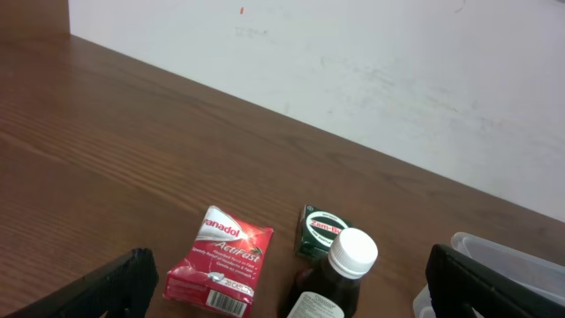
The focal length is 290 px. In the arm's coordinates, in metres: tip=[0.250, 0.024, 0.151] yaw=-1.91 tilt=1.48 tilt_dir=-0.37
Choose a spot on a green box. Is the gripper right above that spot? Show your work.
Green box: at (320, 224)
Going straight down, the gripper lands: below the image
Offset right in the image ≈ 0.094 m
Offset up in the image ≈ 0.182 m
Image right, in the arm's axes = (cos(yaw), sin(yaw)) = (cos(-1.91), sin(-1.91)) = (-0.333, -0.943)
Image up, in the arm's axes = (-sin(yaw), cos(yaw)) = (0.943, -0.333)
Move = offset right × image right + offset up × image up = 0.094 × (-0.333, -0.943) + 0.182 × (0.943, -0.333) = (0.140, -0.149) m
New position = tip + move = (0.250, 0.024) + (0.140, -0.149) = (0.390, -0.125) m
Distance to move = √(0.140² + (-0.149)²) = 0.204 m
Lined up (within 0.02 m)? 0.204 ≥ 0.02, so no
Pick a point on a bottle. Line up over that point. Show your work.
Bottle: at (322, 297)
Going straight down, the gripper lands: below the image
Offset right in the image ≈ 0.065 m
Offset up in the image ≈ 0.060 m
Image right, in the arm's axes = (cos(yaw), sin(yaw)) = (cos(-1.91), sin(-1.91)) = (-0.333, -0.943)
Image up, in the arm's axes = (-sin(yaw), cos(yaw)) = (0.943, -0.333)
Move = offset right × image right + offset up × image up = 0.065 × (-0.333, -0.943) + 0.060 × (0.943, -0.333) = (0.035, -0.081) m
New position = tip + move = (0.250, 0.024) + (0.035, -0.081) = (0.285, -0.057) m
Distance to move = √(0.035² + (-0.081)²) = 0.088 m
Lined up before moving (within 0.02 m)? 0.088 ≥ 0.02, so no
